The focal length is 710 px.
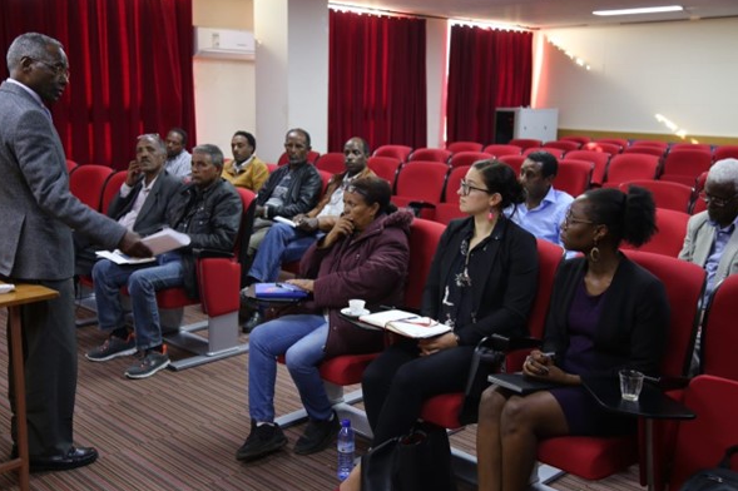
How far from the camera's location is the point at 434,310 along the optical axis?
2.82 metres

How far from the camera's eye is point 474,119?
13132 mm

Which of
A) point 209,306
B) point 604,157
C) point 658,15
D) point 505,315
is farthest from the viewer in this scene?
point 658,15

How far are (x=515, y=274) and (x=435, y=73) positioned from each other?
34.2 feet

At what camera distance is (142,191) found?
15.3ft

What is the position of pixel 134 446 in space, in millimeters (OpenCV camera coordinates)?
(-1054, 905, 3170)

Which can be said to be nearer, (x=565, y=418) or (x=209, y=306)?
(x=565, y=418)

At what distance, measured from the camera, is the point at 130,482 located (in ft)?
9.33

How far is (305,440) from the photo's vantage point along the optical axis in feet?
10.2

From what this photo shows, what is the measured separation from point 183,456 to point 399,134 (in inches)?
367

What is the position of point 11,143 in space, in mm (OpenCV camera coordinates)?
(-1317, -377, 2595)

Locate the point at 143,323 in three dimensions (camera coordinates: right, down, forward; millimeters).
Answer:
(-1283, 445, 4006)

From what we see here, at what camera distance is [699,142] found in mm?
12235

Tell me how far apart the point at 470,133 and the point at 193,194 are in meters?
9.41

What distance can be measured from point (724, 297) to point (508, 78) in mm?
12180

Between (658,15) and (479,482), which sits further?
(658,15)

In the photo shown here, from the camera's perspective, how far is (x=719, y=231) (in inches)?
125

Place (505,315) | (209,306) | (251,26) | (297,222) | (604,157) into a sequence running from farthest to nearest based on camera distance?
(251,26)
(604,157)
(297,222)
(209,306)
(505,315)

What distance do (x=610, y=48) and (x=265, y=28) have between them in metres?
7.66

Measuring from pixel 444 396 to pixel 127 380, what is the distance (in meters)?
2.20

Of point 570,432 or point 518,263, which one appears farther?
point 518,263

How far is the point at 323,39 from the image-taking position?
854cm

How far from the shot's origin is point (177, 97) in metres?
8.51
